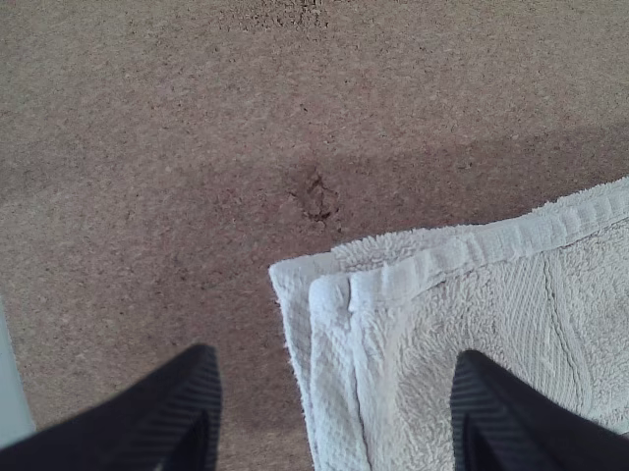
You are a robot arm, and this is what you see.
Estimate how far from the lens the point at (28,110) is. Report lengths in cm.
Approximately 16.2 cm.
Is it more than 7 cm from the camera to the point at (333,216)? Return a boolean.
true
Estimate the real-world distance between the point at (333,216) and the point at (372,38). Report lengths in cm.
Close to 6.5 cm.
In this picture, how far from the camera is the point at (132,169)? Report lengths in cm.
It's roughly 16.6 cm from the lens.
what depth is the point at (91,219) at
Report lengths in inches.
Depth: 6.4 in.
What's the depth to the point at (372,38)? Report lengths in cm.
I'd say 17.9 cm.
